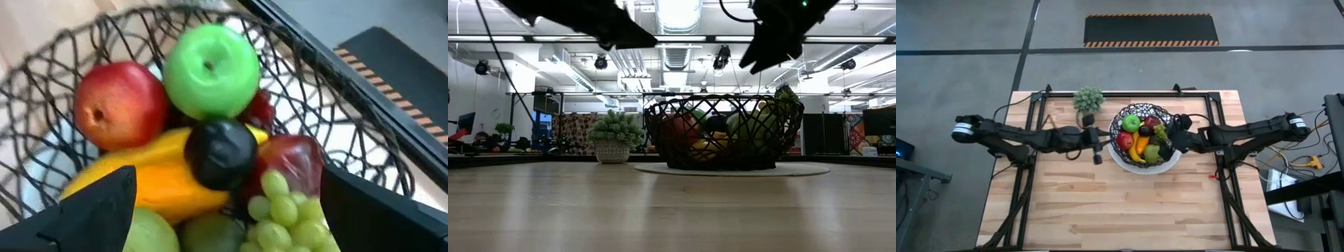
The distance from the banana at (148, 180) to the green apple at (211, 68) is 4.1 inches.
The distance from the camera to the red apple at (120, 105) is 8.9 inches.
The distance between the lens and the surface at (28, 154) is 9.4 inches.
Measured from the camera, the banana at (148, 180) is 9.3 inches away.
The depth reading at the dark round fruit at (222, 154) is 8.6 inches.
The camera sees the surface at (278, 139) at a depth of 10.6 inches.
